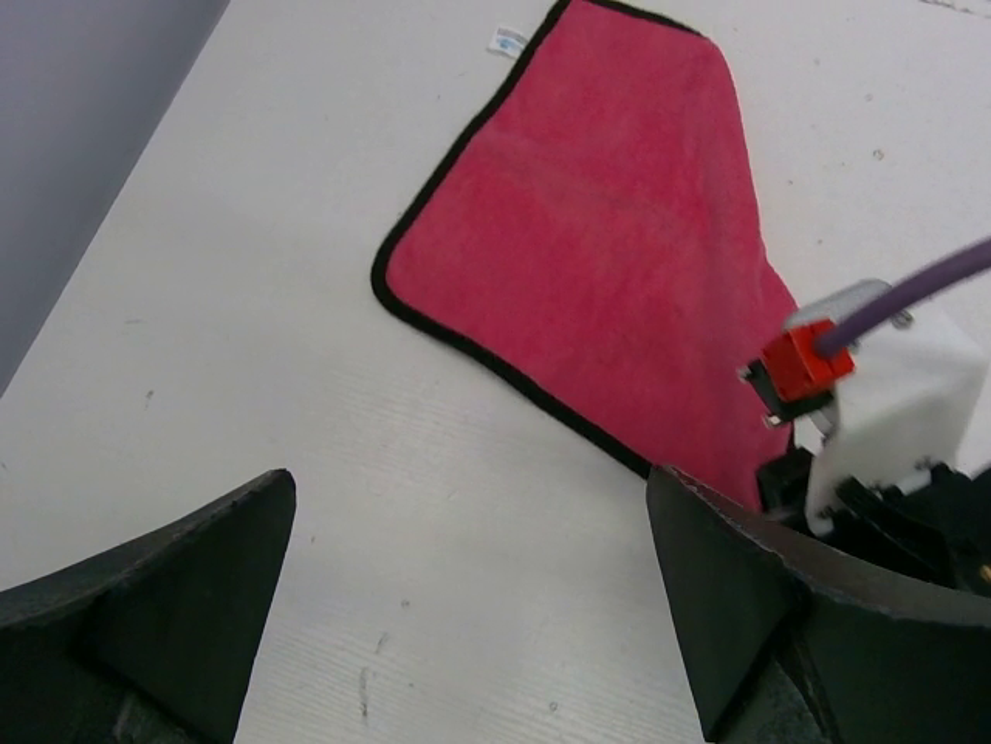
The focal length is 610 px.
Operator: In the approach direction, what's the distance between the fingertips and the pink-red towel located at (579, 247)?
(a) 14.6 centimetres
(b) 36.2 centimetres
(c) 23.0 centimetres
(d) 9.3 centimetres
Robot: (c) 23.0 centimetres
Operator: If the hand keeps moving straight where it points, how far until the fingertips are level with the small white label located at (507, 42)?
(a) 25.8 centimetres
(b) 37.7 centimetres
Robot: (b) 37.7 centimetres
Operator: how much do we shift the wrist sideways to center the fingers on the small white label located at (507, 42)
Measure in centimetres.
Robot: 1.2 centimetres to the right
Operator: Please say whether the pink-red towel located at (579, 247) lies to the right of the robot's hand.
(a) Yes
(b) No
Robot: (a) Yes
